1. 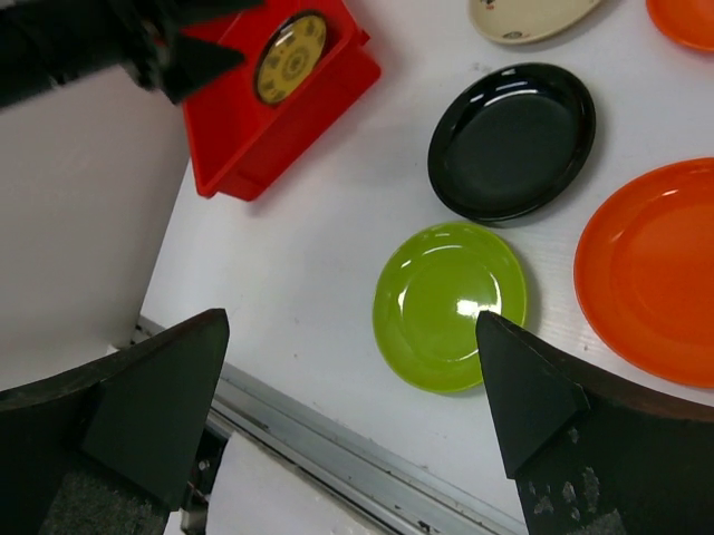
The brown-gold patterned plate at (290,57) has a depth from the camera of 61.6 cm.
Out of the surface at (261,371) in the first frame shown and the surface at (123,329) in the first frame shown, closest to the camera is the surface at (261,371) in the first frame shown.
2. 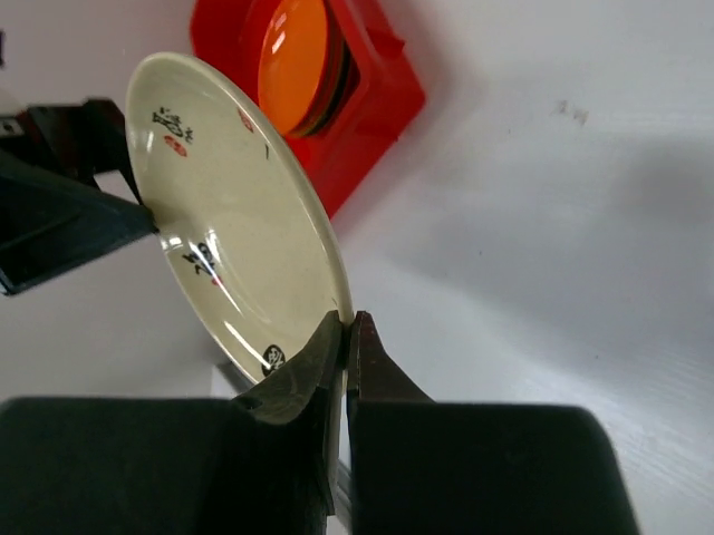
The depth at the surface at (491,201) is 33.1 cm.
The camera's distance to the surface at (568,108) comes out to 28.2 cm.
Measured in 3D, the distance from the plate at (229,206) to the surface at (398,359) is 26.8 cm.
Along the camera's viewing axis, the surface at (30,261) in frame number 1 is 68.0 cm out.
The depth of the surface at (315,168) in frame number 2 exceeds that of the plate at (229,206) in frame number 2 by 19.4 cm.
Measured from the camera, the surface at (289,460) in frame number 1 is 47.6 cm away.
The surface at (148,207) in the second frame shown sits 22.4 cm from the camera.
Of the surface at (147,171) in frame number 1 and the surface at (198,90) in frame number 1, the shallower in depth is the surface at (198,90) in frame number 1.
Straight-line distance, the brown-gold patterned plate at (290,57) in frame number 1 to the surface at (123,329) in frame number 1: 56.3 cm.
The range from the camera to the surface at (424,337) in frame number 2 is 39.1 cm.
